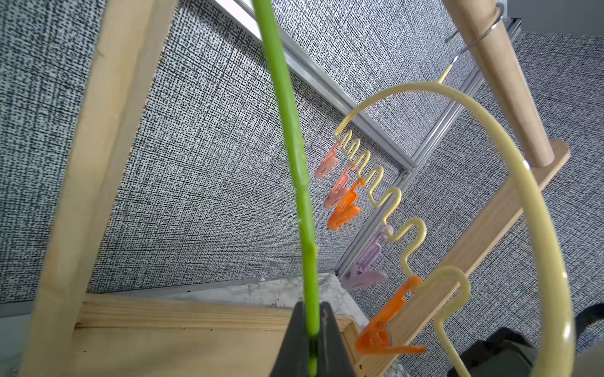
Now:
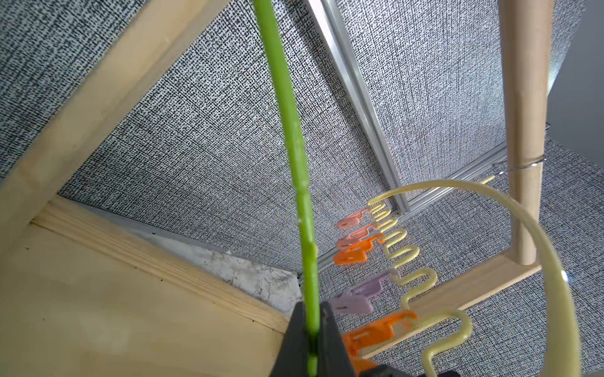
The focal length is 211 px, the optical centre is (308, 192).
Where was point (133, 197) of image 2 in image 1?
[158, 267]
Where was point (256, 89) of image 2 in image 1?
[225, 120]
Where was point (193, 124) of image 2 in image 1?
[183, 178]
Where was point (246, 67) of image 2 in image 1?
[208, 105]
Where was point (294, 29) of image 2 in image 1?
[236, 50]
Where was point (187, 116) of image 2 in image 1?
[174, 174]
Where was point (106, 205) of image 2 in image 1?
[138, 284]
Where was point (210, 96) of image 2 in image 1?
[188, 146]
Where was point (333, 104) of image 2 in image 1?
[301, 100]
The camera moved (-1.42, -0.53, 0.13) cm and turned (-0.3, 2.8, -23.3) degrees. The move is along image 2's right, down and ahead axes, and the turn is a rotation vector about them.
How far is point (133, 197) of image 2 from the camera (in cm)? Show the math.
In image 1: (158, 267)
Lens distortion: small
With the camera's turn undone = (158, 267) rotated by (0.3, -2.8, 23.3) degrees = (124, 199)
Shift in x = 124 - 133 = -9 px, too small to triangulate
Estimated depth ~ 39.4 cm
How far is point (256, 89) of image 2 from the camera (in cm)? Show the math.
In image 1: (225, 120)
Lens distortion: small
With the camera's turn undone = (225, 120) rotated by (0.3, -2.8, 23.3) degrees = (249, 88)
Shift in x = 249 - 256 = -7 px, too small to triangulate
Estimated depth ~ 34.5 cm
